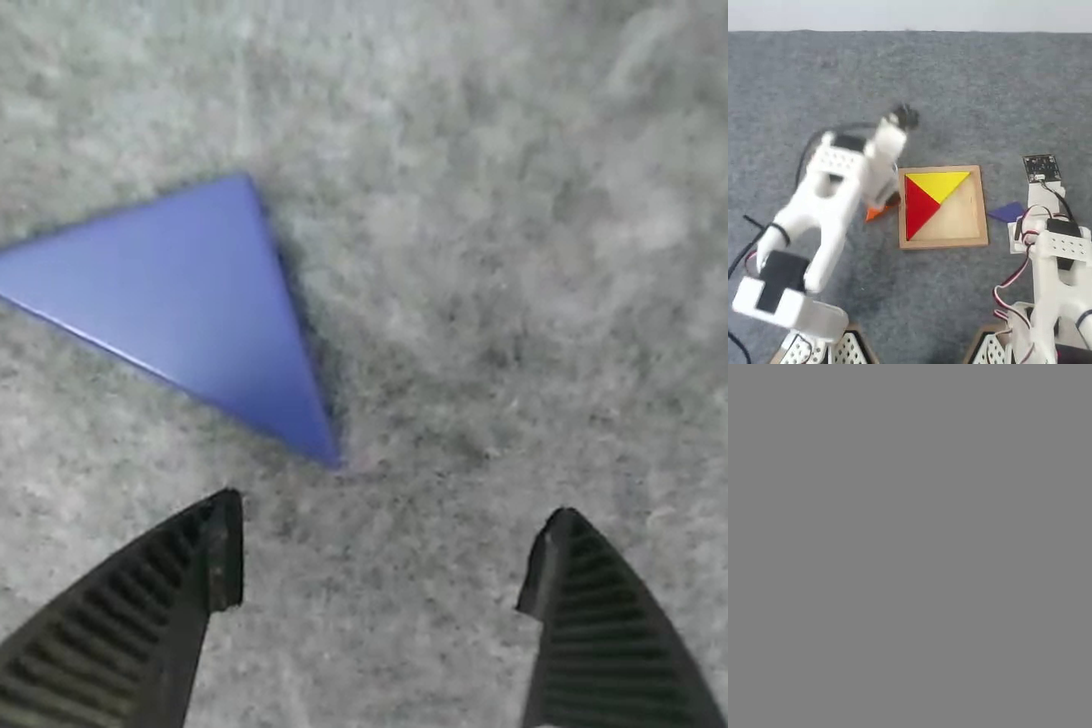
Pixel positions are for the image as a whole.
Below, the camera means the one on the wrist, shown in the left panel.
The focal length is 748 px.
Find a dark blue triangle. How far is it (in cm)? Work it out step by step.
Position in the image: (169, 304)
Opposite edges: (144, 368), (243, 174)
Span in the image = sqrt((243 - 144)^2 + (368 - 174)^2) = 218 px
True span: about 3.4 cm
Distance from the camera = focal length * true span / span in the image = 748 * 3.4 / 218 = 11.7 cm
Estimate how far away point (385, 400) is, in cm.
12.9
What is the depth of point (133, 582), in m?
0.101
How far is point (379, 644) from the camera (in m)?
0.137
